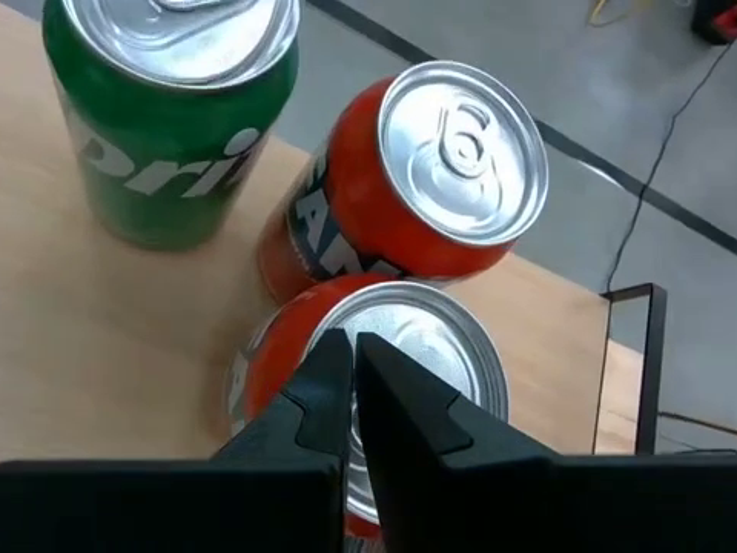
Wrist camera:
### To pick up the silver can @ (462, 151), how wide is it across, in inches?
2.1 in

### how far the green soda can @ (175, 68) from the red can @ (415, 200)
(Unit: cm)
6.6 cm

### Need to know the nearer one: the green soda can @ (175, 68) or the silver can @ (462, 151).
the green soda can

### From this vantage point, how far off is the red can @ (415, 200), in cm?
12.8 cm

